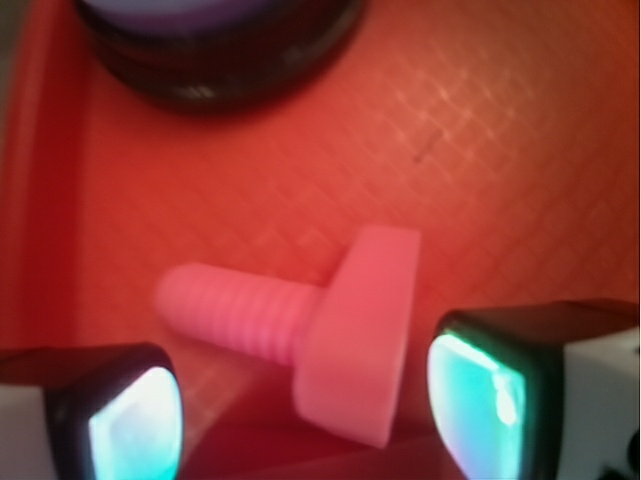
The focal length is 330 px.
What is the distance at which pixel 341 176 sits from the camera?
0.089 metres

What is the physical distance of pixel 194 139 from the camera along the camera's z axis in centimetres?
9.4

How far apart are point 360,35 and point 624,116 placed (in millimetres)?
79

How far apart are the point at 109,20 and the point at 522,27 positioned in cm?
11.0

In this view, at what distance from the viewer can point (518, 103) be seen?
8.6cm

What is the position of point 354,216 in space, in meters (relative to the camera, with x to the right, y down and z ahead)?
(0.013, -0.008, 0.088)

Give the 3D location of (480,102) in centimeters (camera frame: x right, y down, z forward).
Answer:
(4.8, -3.9, 8.7)

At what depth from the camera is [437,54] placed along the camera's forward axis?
89 mm

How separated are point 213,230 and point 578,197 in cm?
9.8

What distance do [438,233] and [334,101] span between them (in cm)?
4.6

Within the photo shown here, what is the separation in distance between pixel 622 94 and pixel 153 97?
0.437 feet

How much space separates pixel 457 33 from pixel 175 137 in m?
0.086

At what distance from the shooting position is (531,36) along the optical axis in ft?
0.284

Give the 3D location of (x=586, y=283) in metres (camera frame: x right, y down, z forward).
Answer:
(0.074, 0.010, 0.080)

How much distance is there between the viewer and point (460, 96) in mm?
87

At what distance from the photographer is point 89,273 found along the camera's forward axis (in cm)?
9.4

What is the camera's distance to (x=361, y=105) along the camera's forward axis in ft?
0.294

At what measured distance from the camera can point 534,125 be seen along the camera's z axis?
85 millimetres
